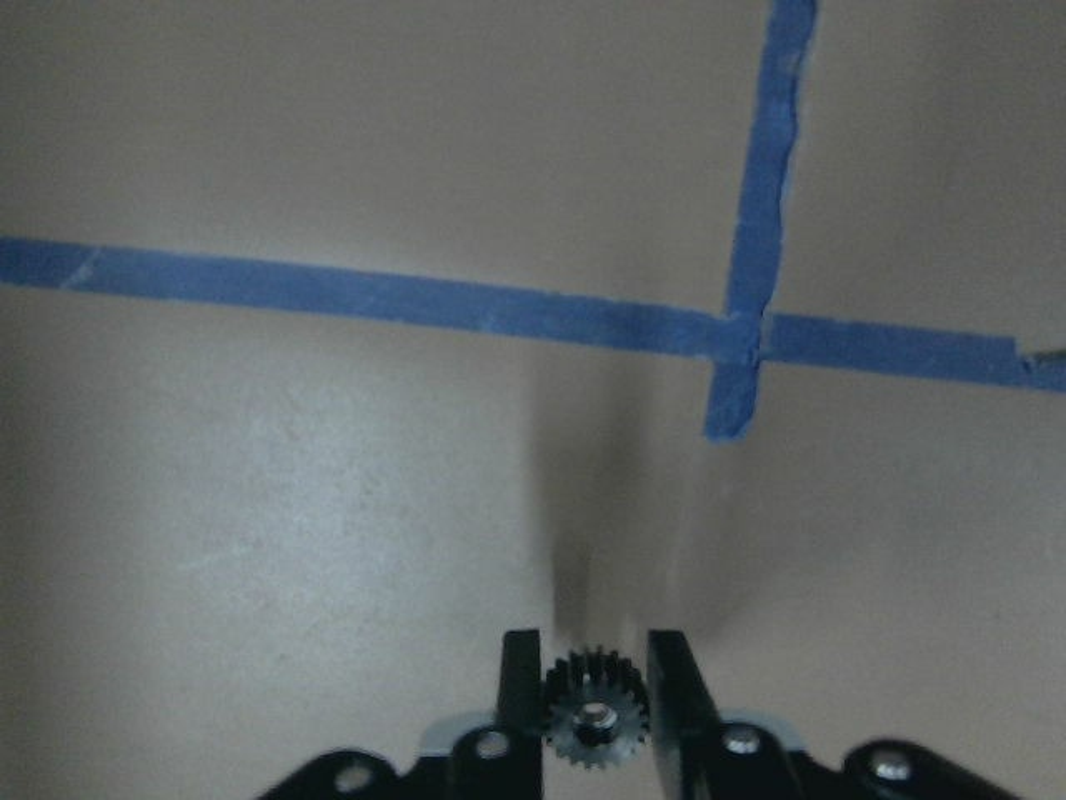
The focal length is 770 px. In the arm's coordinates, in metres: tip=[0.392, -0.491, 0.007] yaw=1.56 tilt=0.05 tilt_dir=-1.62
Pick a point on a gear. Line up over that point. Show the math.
Gear: at (593, 687)
Where the gripper would land: (593, 679)
Gap right in the image: about 0.001 m
Gap up in the image: about 0.002 m
Image right, in the arm's axes = (cos(yaw), sin(yaw)) = (cos(1.56), sin(1.56)) = (0.011, 1.000)
Image up, in the arm's axes = (-sin(yaw), cos(yaw)) = (-1.000, 0.011)
Move = gap right * image right + gap up * image up = 0.001 * (0.011, 1.000) + 0.002 * (-1.000, 0.011) = (-0.002, 0.001) m
Target = tip + move = (0.392, -0.491) + (-0.002, 0.001) = (0.390, -0.490) m
Length of the move = sqrt((-0.002)^2 + 0.001^2) = 0.002 m
Lined up before the move (within 0.02 m)? 0.002 < 0.02, so yes
